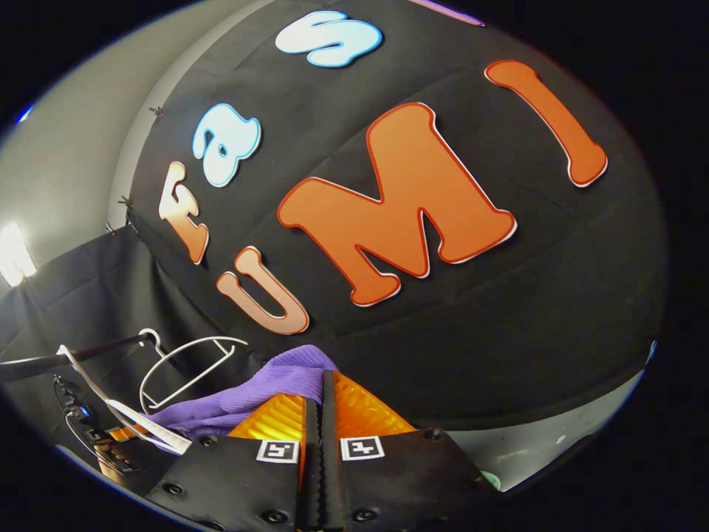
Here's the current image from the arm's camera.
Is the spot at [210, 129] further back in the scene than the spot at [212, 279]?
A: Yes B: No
B
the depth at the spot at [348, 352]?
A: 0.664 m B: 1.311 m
A
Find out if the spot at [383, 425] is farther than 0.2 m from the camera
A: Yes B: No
B
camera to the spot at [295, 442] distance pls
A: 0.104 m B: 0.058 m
B
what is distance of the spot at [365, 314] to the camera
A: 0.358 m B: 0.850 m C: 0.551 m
C
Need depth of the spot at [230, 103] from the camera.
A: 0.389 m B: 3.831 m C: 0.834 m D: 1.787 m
A
